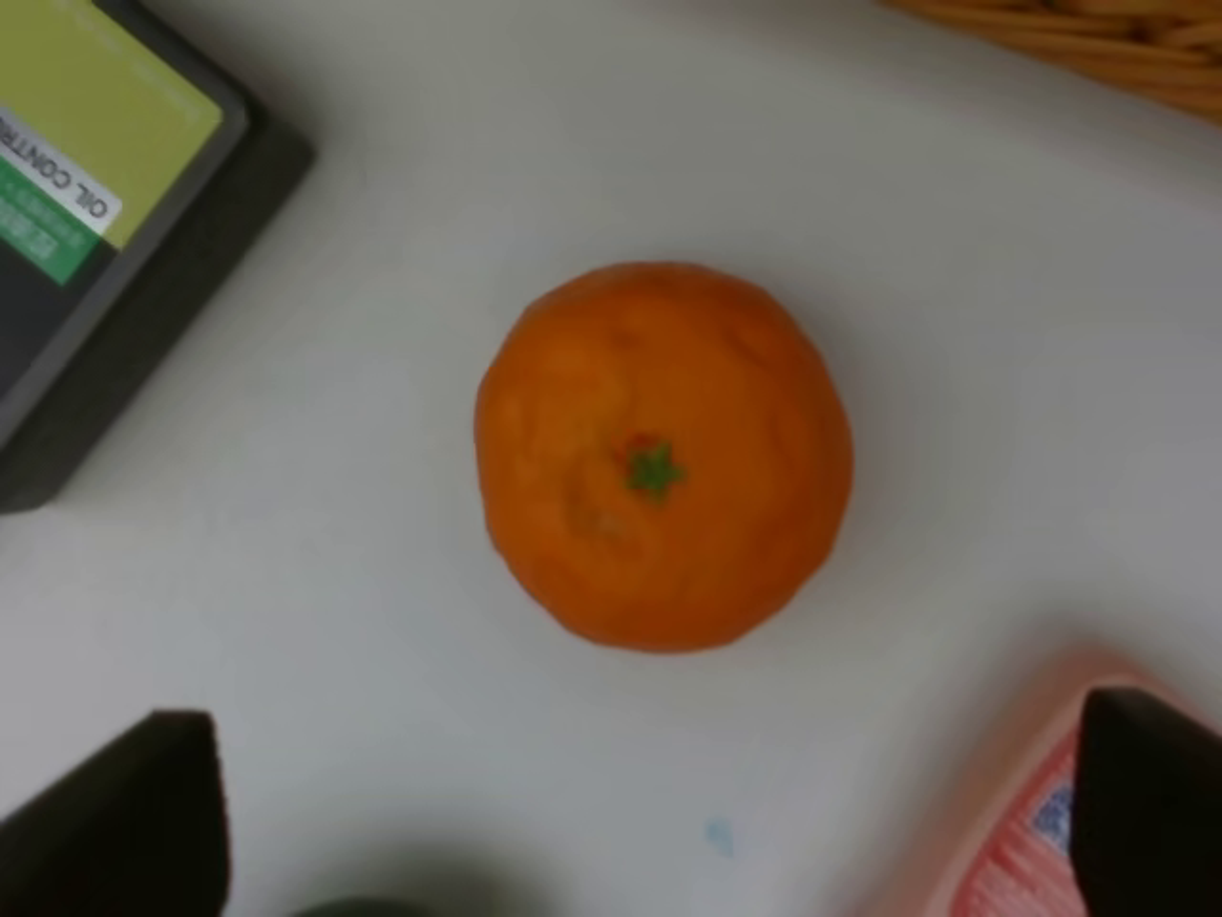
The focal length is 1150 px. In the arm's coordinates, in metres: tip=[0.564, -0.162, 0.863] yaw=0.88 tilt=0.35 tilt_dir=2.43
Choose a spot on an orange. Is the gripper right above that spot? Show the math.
Orange: at (663, 457)
Where the gripper would land: (632, 629)
Error right in the picture ≈ 0.005 m
Error up in the picture ≈ 0.028 m
Picture right, in the arm's axes = (cos(yaw), sin(yaw)) = (cos(0.88), sin(0.88)) = (0.637, 0.771)
Picture up, in the arm's axes = (-sin(yaw), cos(yaw)) = (-0.771, 0.637)
Move = error right * picture right + error up * picture up = 0.005 * (0.637, 0.771) + 0.028 * (-0.771, 0.637) = (-0.018, 0.022) m
Goal = tip + move = (0.564, -0.162) + (-0.018, 0.022) = (0.546, -0.140) m
Distance to move = sqrt((-0.018)^2 + 0.022^2) = 0.028 m
Lined up (within 0.02 m)? 0.028 >= 0.02, so no
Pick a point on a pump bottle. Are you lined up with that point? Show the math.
Pump bottle: at (96, 213)
Where the gripper would land: (632, 629)
Error right in the picture ≈ -0.097 m
Error up in the picture ≈ 0.073 m
Picture right, in the arm's axes = (cos(yaw), sin(yaw)) = (cos(0.88), sin(0.88)) = (0.637, 0.771)
Picture up, in the arm's axes = (-sin(yaw), cos(yaw)) = (-0.771, 0.637)
Move = error right * picture right + error up * picture up = -0.097 * (0.637, 0.771) + 0.073 * (-0.771, 0.637) = (-0.118, -0.028) m
Goal = tip + move = (0.564, -0.162) + (-0.118, -0.028) = (0.446, -0.190) m
Distance to move = sqrt((-0.118)^2 + (-0.028)^2) = 0.121 m
Lined up (within 0.02 m)? 0.121 >= 0.02, so no
